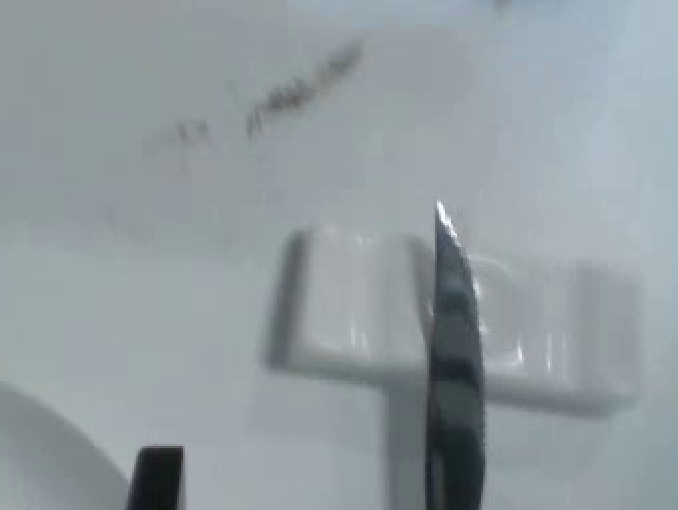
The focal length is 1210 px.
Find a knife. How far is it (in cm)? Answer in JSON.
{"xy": [452, 408], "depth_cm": 33.4}
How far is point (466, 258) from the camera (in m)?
0.349
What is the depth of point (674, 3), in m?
0.386
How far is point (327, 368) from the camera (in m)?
0.345
